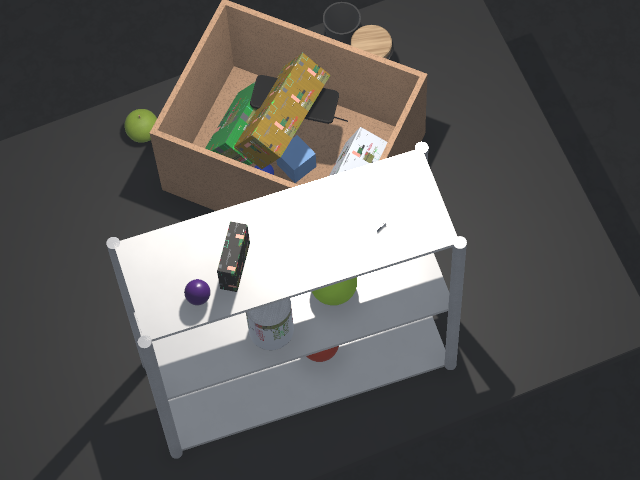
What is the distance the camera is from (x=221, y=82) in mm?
3743

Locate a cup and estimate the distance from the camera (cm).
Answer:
(341, 21), 376.1 cm

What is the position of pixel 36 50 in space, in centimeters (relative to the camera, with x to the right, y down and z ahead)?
(-66.1, -44.2, 463.9)

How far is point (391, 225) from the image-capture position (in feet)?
10.076

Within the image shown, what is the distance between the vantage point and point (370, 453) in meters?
3.443

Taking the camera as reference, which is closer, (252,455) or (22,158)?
(252,455)

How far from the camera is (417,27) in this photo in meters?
3.809

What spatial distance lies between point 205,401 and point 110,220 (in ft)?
1.325

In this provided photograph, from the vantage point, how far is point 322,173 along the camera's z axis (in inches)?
144.75

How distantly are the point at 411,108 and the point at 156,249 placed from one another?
640mm

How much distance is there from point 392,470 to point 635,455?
0.510m

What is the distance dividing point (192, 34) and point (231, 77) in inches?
35.45

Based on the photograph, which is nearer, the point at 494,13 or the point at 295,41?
the point at 295,41

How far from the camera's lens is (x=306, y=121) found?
3725mm

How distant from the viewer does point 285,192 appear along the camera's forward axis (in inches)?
122.09

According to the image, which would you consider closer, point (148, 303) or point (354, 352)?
point (148, 303)

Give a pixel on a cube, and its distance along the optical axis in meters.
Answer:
[297, 159], 3.632 meters

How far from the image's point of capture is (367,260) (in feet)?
9.996

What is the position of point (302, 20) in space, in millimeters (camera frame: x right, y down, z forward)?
(-41, -513, 4652)
